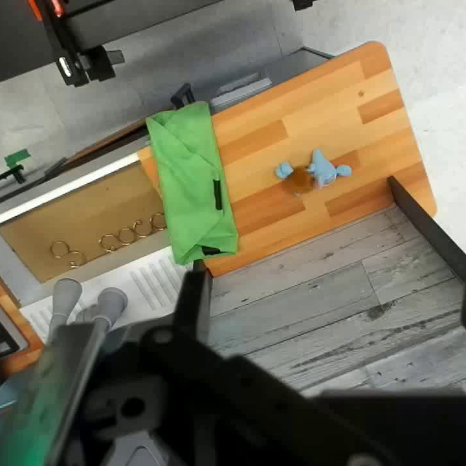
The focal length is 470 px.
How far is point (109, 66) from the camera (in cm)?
63.6
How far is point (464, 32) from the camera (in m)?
1.166
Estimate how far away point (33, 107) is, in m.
1.273
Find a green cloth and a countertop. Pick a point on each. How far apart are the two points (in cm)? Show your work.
Green cloth: pixel (189, 180), depth: about 72.3 cm
Countertop: pixel (326, 123), depth: about 70.5 cm
Gap across the image: about 22.2 cm
Depth gap = 72.3 - 70.5 = 1.8 cm
Straight-line distance = sqrt(gap across the image^2 + depth gap^2) = sqrt(22.2^2 + 1.8^2) = 22.3 cm
